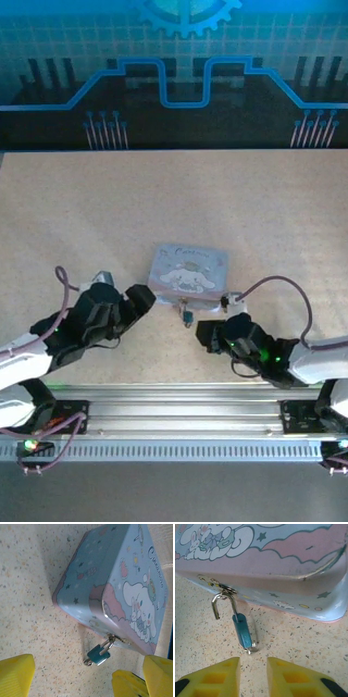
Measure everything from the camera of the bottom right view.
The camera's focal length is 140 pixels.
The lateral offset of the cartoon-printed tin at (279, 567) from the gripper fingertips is 1.1 centimetres right.
